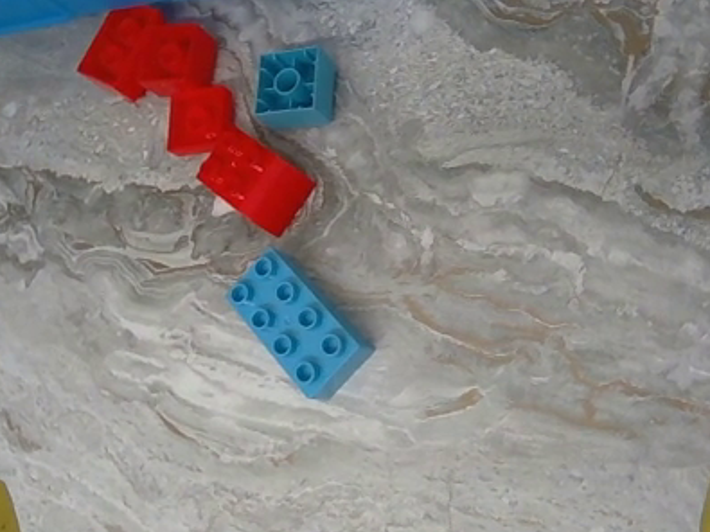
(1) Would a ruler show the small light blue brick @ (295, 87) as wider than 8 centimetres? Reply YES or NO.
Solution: NO
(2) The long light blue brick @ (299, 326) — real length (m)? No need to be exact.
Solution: 0.07
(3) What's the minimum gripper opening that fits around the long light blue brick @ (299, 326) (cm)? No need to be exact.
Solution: 3
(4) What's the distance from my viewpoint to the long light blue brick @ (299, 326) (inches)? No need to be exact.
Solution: 12
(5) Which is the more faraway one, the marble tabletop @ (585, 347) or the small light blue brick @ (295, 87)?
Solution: small light blue brick
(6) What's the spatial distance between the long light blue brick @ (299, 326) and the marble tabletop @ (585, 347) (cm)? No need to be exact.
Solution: 12
